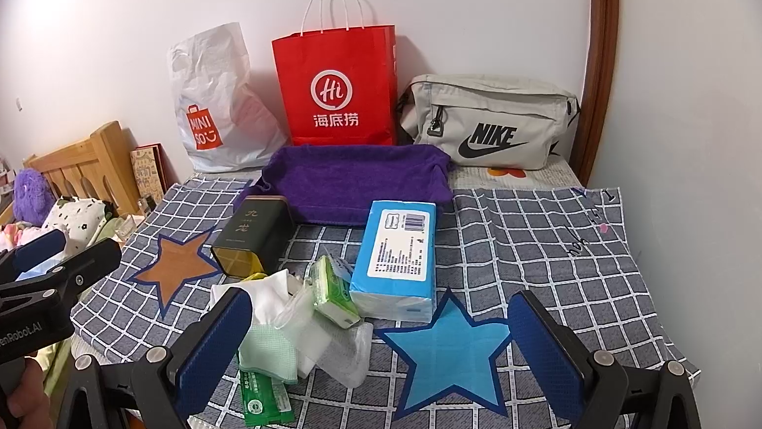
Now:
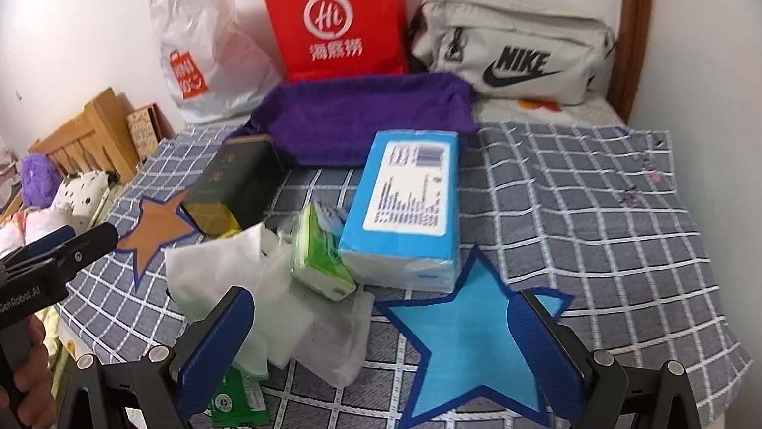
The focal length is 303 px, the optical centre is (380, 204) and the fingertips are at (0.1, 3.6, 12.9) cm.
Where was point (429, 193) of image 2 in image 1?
[414, 250]
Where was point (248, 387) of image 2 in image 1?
[277, 393]
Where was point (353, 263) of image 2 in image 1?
[360, 300]
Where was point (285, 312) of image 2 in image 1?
[309, 336]
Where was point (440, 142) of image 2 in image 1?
[422, 211]
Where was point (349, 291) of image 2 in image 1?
[355, 321]
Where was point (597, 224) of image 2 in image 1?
[545, 271]
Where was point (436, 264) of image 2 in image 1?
[420, 301]
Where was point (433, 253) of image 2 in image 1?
[418, 293]
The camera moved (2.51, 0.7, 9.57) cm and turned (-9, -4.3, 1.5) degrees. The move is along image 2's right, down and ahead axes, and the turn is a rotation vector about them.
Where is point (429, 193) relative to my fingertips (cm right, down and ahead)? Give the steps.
Same point in image 1: (414, 250)
Lens distortion: small
Corrected for the turn = (414, 250) rotated by (9, 4.3, -1.5) degrees = (437, 201)
Parallax in x = 437 - 429 = 8 px, too small to triangulate
Depth by eye ≈ 25.3 cm
Right of the camera = (x - centre x) × depth / focal length = (429 - 380) × 25.3 / 303 = 4.1 cm
Down from the camera = (y - centre y) × depth / focal length = (193 - 204) × 25.3 / 303 = -0.9 cm
Offset = (right, down, depth) - fingertips = (4.1, -0.9, 25.3) - (0.1, 3.6, 12.9) = (4.0, -4.5, 12.4) cm
Would the fingertips close on that exact spot? no
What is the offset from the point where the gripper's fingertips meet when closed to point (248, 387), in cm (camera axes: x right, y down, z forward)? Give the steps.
Same point in image 1: (277, 393)
Lens distortion: too large to triangulate
Depth by eye ≈ 19.4 cm
Right of the camera ≈ -10.6 cm
Down from the camera ≈ 14.7 cm
Offset = (right, down, depth) - fingertips = (-10.6, 14.7, 19.4) - (0.1, 3.6, 12.9) = (-10.7, 11.1, 6.5) cm
Would the fingertips close on that exact spot? no
